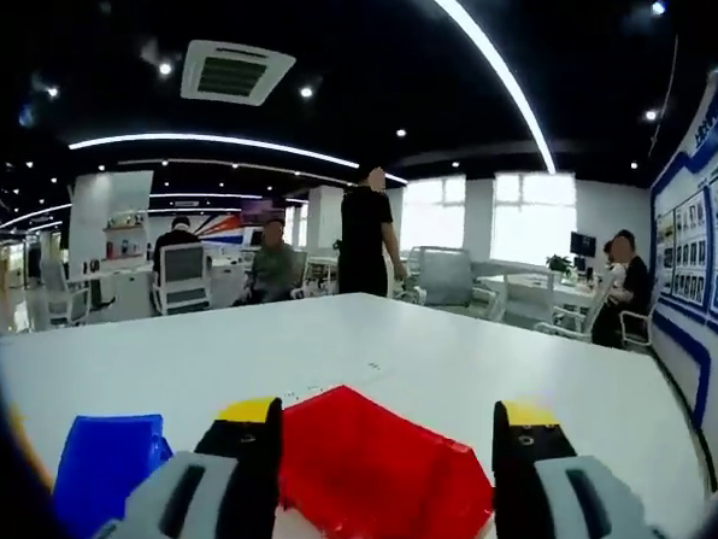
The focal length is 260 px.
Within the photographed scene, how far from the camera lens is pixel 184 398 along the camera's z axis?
271 mm

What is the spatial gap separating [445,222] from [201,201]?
5270 millimetres

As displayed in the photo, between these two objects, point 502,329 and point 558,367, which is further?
point 502,329

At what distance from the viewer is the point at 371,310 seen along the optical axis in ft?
2.781

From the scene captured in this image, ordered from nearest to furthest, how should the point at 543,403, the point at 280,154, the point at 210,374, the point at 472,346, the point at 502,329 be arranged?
1. the point at 543,403
2. the point at 210,374
3. the point at 472,346
4. the point at 502,329
5. the point at 280,154

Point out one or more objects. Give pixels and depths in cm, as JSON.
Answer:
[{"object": "table", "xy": [458, 362], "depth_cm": 45.0}]

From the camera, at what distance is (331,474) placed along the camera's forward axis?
178 mm

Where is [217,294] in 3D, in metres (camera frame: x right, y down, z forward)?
(-1.576, 0.253, 2.507)

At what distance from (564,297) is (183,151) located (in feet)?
18.244

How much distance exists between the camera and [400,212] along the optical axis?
17.968 ft

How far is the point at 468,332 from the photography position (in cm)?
63.2

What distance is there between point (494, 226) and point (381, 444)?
4.748 metres

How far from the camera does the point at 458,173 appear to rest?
4543 mm

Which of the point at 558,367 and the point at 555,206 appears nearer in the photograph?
the point at 558,367

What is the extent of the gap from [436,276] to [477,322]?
51.00 inches

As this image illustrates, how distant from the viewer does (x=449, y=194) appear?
469.9 centimetres

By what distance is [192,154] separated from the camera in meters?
3.557

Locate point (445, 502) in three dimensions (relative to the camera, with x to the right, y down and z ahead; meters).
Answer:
(0.061, 0.175, 0.123)
